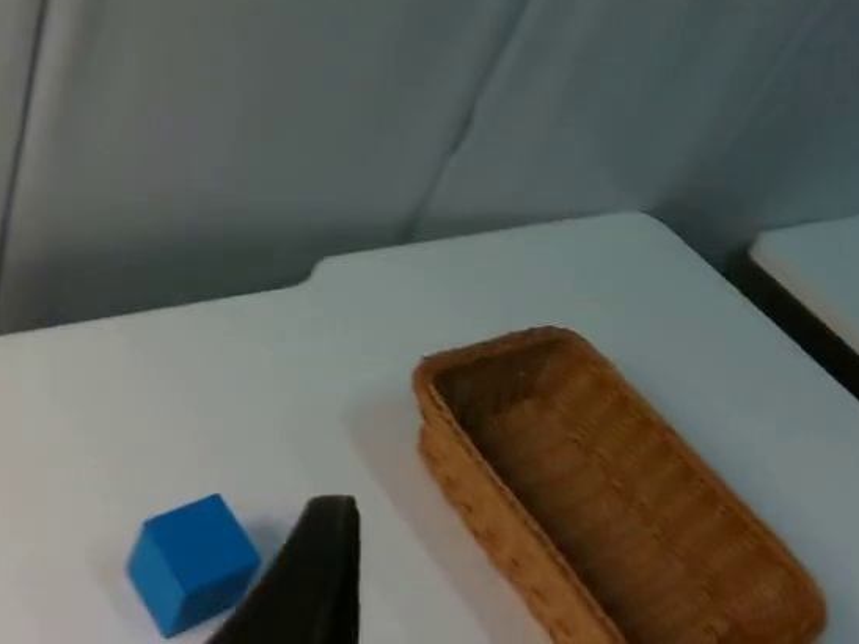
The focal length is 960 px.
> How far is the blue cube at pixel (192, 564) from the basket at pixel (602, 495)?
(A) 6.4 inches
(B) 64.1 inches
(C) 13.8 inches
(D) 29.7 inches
(C)
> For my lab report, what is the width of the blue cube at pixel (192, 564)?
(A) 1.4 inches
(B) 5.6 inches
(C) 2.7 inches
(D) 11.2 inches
(C)
